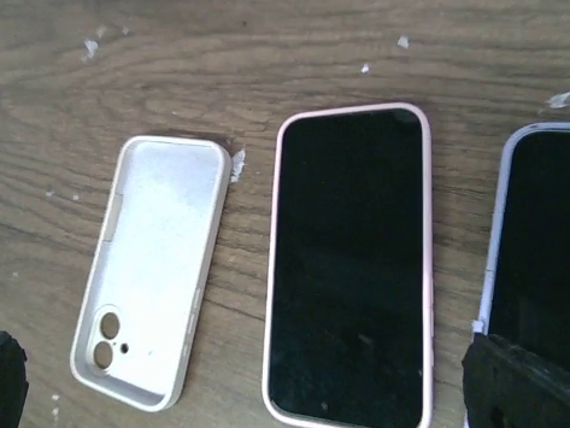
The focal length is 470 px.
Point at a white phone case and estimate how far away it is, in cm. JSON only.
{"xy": [137, 320], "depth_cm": 27.5}
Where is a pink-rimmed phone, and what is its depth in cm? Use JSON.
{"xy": [350, 311], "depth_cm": 21.4}
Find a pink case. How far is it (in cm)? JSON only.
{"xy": [293, 420], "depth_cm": 21.2}
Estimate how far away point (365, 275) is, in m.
0.21
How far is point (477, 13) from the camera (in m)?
0.23
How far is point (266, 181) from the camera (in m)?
0.26
